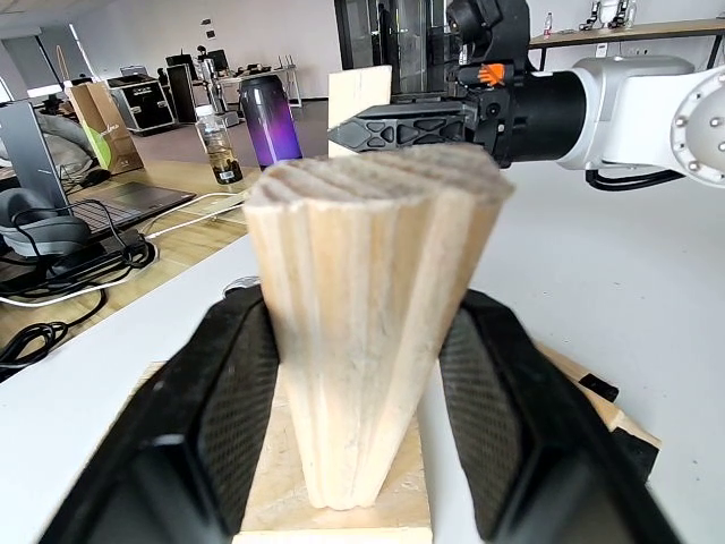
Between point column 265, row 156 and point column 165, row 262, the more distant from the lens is point column 265, row 156.
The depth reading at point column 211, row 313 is 7.2 cm.
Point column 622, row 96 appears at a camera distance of 19.3 cm.
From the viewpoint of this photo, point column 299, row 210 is 6.2 cm away.
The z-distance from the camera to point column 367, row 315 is 7.3 cm.
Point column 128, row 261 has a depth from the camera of 54.5 cm.
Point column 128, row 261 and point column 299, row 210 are 60.0 cm apart.
